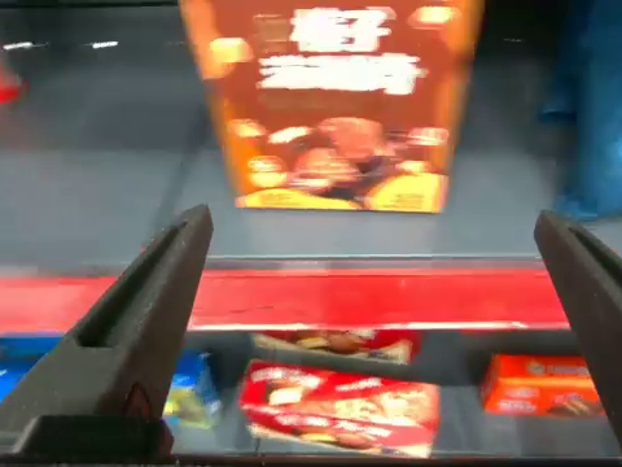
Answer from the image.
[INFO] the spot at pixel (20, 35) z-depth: 0.468m
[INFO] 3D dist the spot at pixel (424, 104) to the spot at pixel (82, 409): 0.206m
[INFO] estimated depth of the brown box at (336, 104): 0.231m
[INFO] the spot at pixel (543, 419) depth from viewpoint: 0.544m
